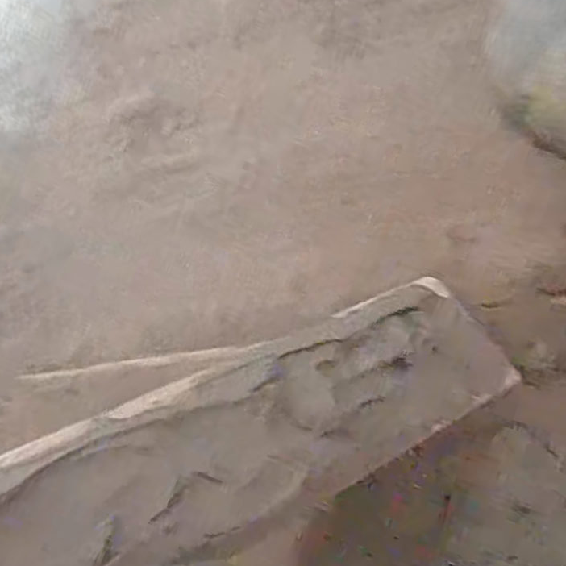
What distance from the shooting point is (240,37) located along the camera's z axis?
2.243ft

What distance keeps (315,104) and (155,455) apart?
413 millimetres

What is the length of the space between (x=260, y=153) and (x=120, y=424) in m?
0.326

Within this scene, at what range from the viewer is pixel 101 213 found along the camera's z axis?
0.618 meters

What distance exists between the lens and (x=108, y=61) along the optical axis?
658mm

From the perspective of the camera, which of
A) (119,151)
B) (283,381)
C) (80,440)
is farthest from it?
(119,151)

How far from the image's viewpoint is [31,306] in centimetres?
58.5

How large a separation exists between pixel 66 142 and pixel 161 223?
0.425 ft

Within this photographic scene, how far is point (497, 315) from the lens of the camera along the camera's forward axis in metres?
0.611

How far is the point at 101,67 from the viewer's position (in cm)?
65.6

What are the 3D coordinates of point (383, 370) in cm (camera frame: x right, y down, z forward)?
(8.4, 7.4, 52.8)

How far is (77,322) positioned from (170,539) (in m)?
0.257

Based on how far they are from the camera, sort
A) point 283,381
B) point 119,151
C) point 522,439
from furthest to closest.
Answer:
point 119,151 > point 522,439 > point 283,381

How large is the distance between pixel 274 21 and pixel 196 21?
0.282 feet

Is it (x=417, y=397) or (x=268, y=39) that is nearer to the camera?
(x=417, y=397)

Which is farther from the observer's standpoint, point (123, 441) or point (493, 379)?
point (493, 379)

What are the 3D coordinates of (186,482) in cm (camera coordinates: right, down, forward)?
(-6.7, 13.8, 42.6)

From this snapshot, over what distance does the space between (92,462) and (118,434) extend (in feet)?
0.091

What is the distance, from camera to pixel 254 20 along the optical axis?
69.0 centimetres

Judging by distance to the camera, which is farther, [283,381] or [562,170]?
[562,170]

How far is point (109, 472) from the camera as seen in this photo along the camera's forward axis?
1.354 feet

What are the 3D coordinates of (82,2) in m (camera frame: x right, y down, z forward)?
(-0.220, -0.307, 0.676)

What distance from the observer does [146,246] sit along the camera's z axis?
0.618 m
